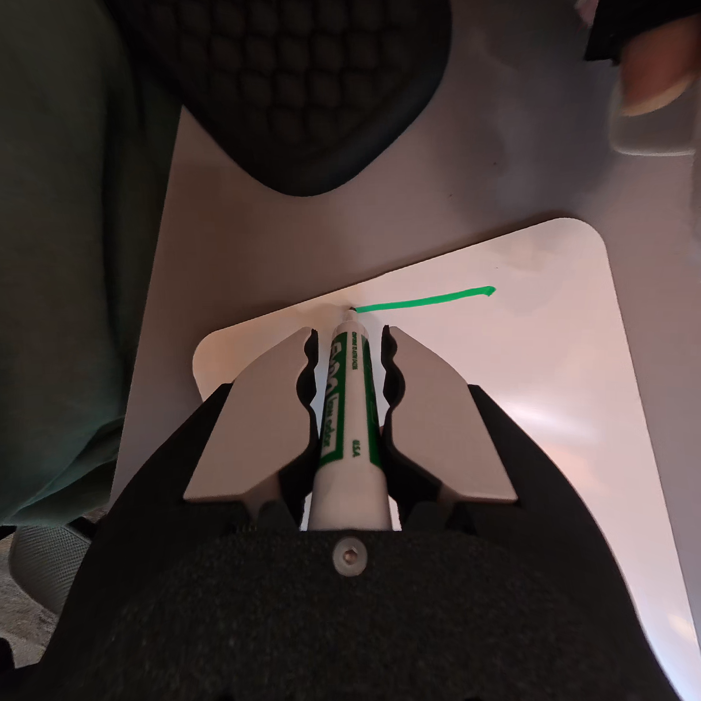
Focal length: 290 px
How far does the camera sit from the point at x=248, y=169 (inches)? 6.1 inches.
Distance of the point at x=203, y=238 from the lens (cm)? The point at x=203, y=238 sits about 16.6 centimetres away.
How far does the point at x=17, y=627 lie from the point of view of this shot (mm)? Looks like 1098 millimetres.
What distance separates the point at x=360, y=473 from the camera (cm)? Around 6.6 centimetres.
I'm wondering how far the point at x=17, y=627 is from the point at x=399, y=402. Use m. Best guess: 1.907 metres.
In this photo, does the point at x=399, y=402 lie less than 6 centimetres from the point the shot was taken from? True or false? False
